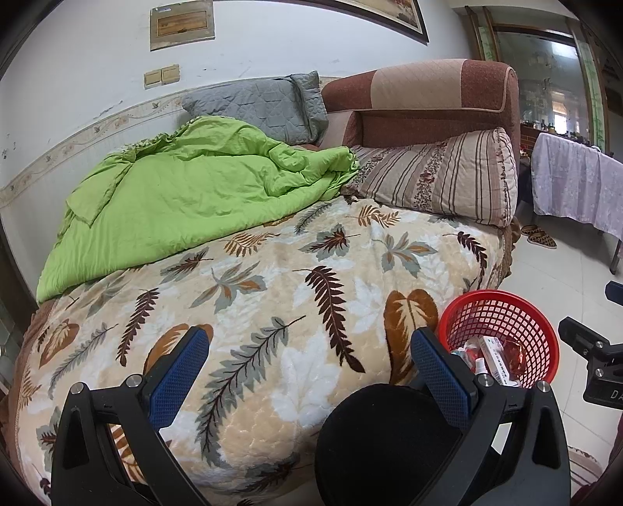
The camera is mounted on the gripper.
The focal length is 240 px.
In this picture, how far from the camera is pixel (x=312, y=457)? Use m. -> It's 0.221 meters away.
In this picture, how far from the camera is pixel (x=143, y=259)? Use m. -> It's 0.582 meters away.
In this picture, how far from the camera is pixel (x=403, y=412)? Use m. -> It's 0.153 meters away.
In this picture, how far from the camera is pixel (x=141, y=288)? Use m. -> It's 0.473 meters away.
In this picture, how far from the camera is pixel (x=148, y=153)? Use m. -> It's 0.736 meters away.
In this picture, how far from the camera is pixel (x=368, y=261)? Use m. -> It's 0.457 meters away.
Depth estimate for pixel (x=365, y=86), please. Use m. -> It's 0.846 meters away.
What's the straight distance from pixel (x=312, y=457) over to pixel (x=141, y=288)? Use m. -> Roughly 0.512 meters in a straight line.
